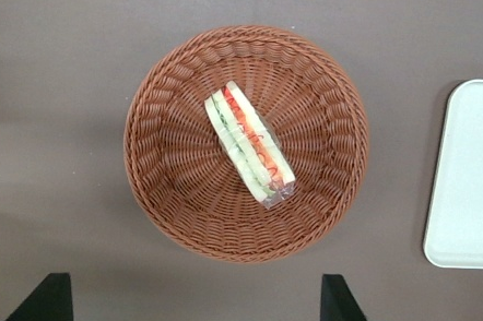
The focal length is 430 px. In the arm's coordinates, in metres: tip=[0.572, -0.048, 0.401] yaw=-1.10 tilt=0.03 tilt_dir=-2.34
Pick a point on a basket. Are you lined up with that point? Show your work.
Basket: at (188, 187)
Going straight down, the gripper lands at: (216, 133)
Gap right in the picture ≈ -0.039 m
Gap up in the picture ≈ -0.081 m
Picture right, in the arm's axes = (cos(yaw), sin(yaw)) = (cos(-1.10), sin(-1.10)) = (0.454, -0.891)
Picture up, in the arm's axes = (-sin(yaw), cos(yaw)) = (0.891, 0.454)
Move = gap right · picture right + gap up · picture up = -0.039 · (0.454, -0.891) + (-0.081) · (0.891, 0.454) = (-0.090, -0.002) m
Goal = tip + move = (0.572, -0.048) + (-0.090, -0.002) = (0.482, -0.050) m
Distance to move = √((-0.090)² + (-0.002)²) = 0.090 m
Lined up (within 0.02 m)? 0.090 ≥ 0.02, so no
